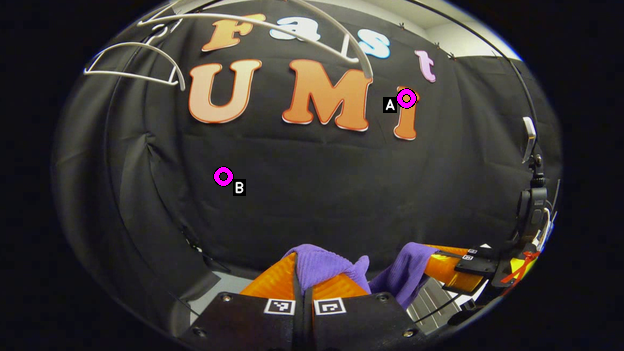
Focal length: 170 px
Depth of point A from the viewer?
62.9 centimetres
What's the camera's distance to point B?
67.1 centimetres
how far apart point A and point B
91.5 centimetres
